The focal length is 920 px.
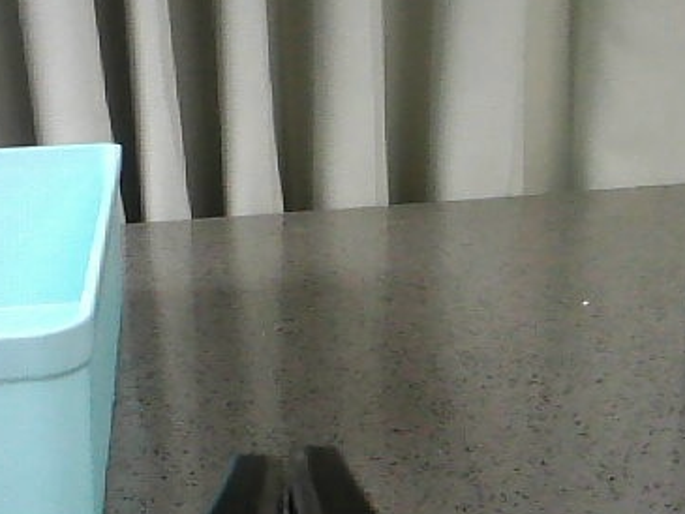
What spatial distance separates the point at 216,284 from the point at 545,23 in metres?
0.371

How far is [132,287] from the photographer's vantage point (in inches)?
23.95

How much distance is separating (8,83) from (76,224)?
0.814ft

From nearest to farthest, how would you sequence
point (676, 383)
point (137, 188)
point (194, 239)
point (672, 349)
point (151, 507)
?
point (151, 507) → point (676, 383) → point (672, 349) → point (194, 239) → point (137, 188)

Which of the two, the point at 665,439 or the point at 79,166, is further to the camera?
the point at 79,166

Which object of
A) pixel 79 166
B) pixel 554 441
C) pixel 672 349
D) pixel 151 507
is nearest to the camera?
pixel 151 507

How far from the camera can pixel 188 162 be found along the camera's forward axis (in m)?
0.784

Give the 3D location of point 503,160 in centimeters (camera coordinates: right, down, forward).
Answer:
(13.9, -8.3, 80.6)

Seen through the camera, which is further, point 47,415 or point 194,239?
point 194,239

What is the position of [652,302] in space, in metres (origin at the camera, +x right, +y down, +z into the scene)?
(0.184, 0.028, 0.558)

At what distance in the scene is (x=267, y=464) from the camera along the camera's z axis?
0.361 feet

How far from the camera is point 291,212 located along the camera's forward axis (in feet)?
2.650

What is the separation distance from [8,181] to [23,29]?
0.232 meters

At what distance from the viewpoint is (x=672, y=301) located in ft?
1.840

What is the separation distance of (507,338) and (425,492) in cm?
16.7

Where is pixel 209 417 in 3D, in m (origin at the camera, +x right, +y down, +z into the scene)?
(-0.063, 0.076, 0.430)

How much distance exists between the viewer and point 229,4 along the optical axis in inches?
28.65

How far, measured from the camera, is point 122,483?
1.230 feet

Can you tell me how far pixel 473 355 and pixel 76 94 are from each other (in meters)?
0.417

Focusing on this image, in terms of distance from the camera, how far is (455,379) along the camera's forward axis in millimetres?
463

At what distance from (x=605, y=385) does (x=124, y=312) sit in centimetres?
28.8

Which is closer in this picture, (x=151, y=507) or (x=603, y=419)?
(x=151, y=507)

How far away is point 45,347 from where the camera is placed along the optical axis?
10.27 inches
